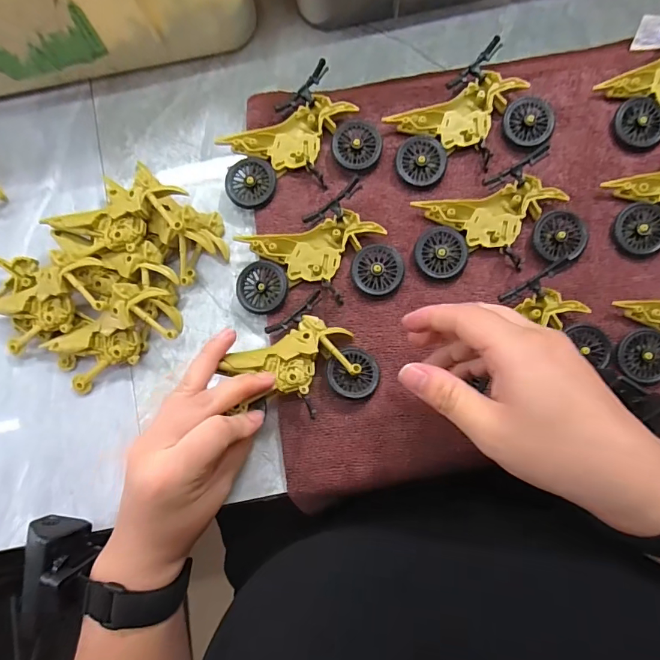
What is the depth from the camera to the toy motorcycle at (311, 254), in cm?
31.6
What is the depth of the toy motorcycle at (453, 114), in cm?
32.6
